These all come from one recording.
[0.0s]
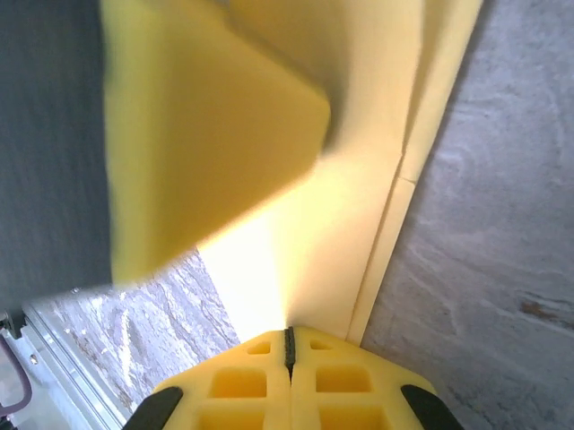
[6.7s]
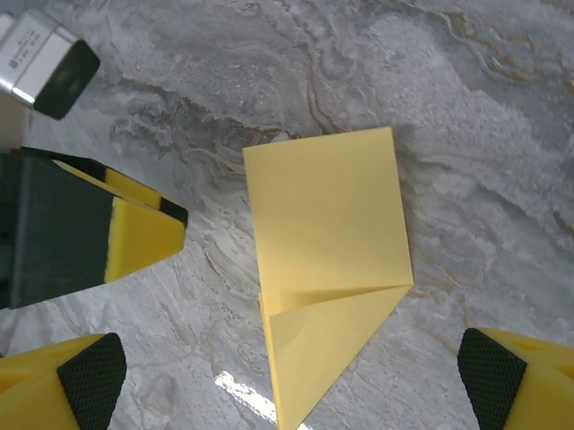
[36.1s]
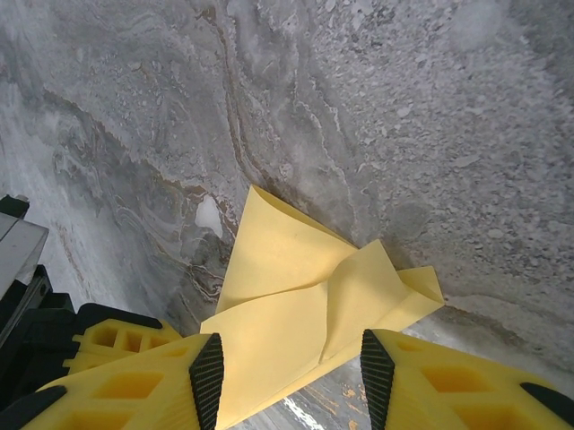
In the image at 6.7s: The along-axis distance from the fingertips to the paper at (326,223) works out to 12.8 centimetres.
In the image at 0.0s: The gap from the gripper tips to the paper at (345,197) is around 4.6 centimetres.
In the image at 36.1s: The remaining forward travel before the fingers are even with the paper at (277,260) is 4.8 centimetres.
